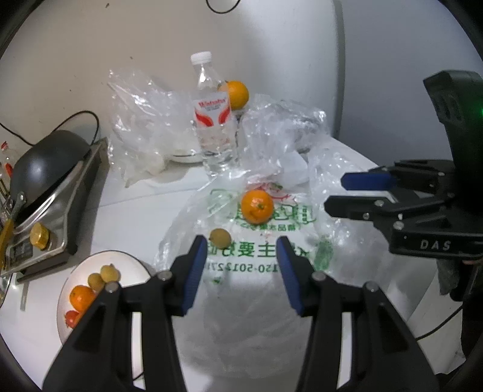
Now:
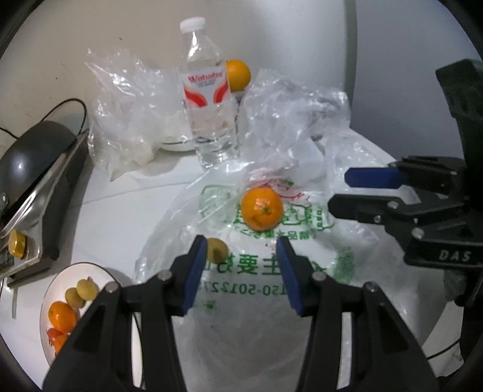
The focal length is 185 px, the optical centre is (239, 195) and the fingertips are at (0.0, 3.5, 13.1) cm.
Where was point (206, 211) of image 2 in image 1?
[213, 208]
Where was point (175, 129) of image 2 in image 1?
[184, 143]
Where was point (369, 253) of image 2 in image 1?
[348, 242]
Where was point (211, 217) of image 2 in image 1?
[217, 213]
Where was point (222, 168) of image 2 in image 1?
[226, 175]
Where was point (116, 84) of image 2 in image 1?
[138, 105]
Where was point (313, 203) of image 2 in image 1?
[299, 203]
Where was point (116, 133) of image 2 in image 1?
[137, 145]
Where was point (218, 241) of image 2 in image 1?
[223, 231]
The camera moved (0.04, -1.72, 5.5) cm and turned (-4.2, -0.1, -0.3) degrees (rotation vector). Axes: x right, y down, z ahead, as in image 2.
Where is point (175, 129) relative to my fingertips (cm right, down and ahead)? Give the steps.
Match in image 1: (184, 143)
Lens distortion: small
Corrected for the turn = (184, 143) rotated by (4.2, 0.1, 0.3) degrees = (183, 128)
Disparity in x = 183 - 175 = 8 px, too small to triangulate
Estimated depth ≈ 28.4 cm
Right of the camera ≈ -10.8 cm
Down from the camera ≈ -11.0 cm
Offset = (right, down, depth) - fingertips = (-10.8, -11.0, 28.4) - (0.0, 3.5, 13.1) = (-10.8, -14.5, 15.3) cm
Between the fingers? no
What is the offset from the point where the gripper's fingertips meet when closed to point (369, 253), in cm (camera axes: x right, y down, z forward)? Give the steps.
Match in image 1: (348, 242)
Lens distortion: too large to triangulate
Estimated depth ≈ 15.3 cm
Right of the camera ≈ 13.8 cm
Down from the camera ≈ 6.2 cm
Offset = (right, down, depth) - fingertips = (13.8, 6.2, 15.3) - (0.0, 3.5, 13.1) = (13.8, 2.7, 2.2) cm
Between the fingers? no
